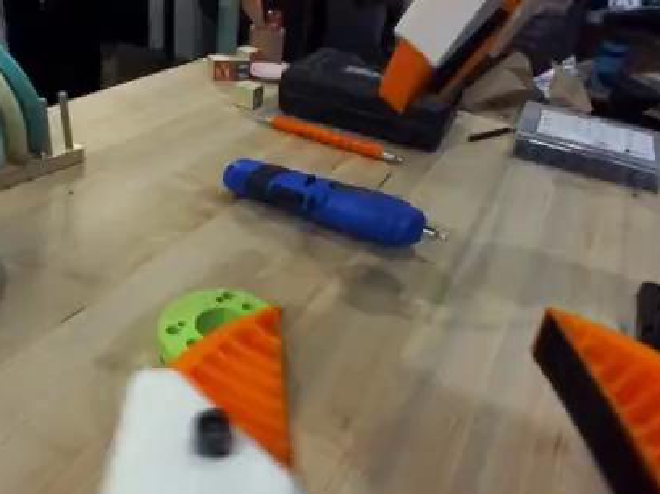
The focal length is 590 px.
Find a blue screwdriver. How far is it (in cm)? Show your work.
Pixel: (362, 212)
Edge pixels: (224, 170), (445, 238)
Apparent size = √((445 − 224)² + (238 − 170)²) = 231 px
Real size ≈ 23.1 cm
Depth = focal length × real size / apparent size = 590 × 23.1 / 231 = 59.0 cm
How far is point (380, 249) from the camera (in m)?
0.56
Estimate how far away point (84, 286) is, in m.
0.46
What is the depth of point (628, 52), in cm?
133.6
